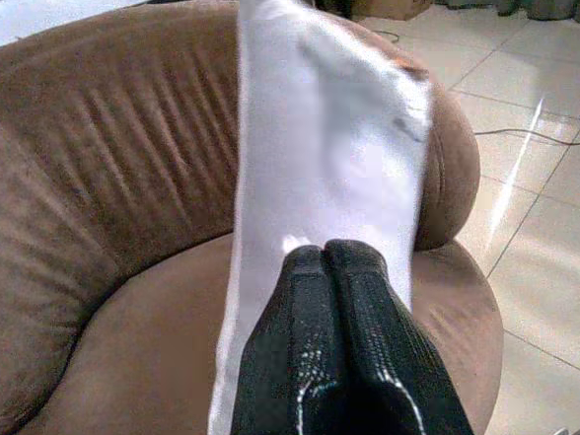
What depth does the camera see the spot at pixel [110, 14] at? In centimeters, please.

around 64.4 centimeters

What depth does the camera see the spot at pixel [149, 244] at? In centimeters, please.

around 69.3 centimeters

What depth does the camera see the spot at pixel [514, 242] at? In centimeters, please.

around 116.7 centimeters

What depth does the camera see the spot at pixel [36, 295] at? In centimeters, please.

around 55.1 centimeters

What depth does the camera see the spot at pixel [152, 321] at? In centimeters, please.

around 61.2 centimeters

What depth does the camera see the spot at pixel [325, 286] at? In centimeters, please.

around 7.4 centimeters

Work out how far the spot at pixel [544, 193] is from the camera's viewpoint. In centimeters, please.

around 130.2 centimeters

